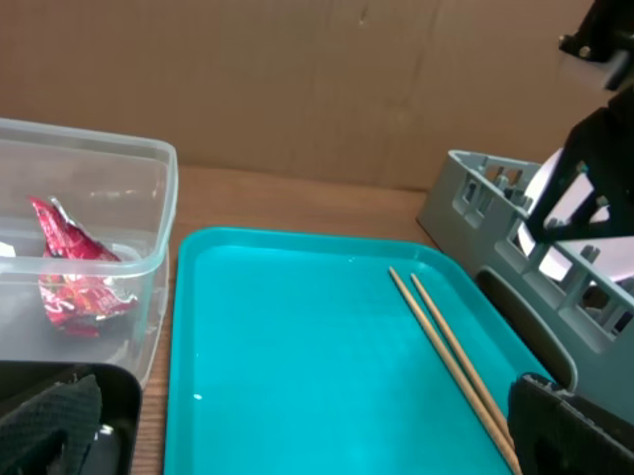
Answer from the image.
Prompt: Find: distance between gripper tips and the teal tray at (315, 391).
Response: 0.224 m

